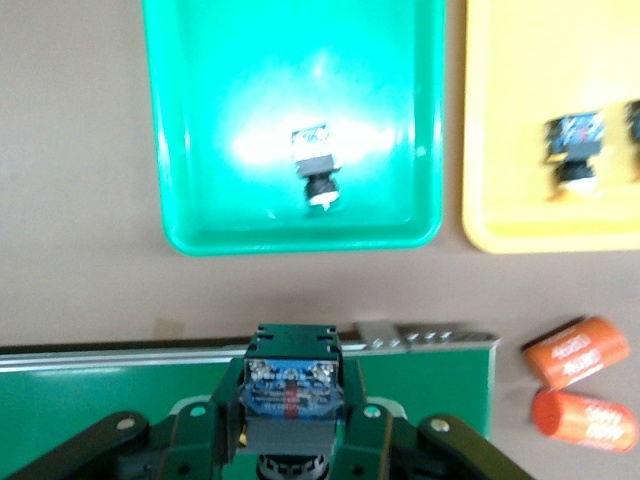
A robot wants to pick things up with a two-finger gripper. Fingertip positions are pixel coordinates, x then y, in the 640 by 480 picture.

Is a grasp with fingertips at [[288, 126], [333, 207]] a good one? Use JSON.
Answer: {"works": true}

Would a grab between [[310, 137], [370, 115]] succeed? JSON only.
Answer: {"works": false, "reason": "finger_hits_object"}

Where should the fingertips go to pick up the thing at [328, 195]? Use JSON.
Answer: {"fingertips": [[286, 175], [346, 154]]}

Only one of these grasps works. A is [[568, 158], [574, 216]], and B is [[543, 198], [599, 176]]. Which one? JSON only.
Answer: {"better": "B", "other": "finger_hits_object"}

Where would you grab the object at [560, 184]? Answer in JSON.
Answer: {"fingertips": [[556, 113], [582, 202]]}

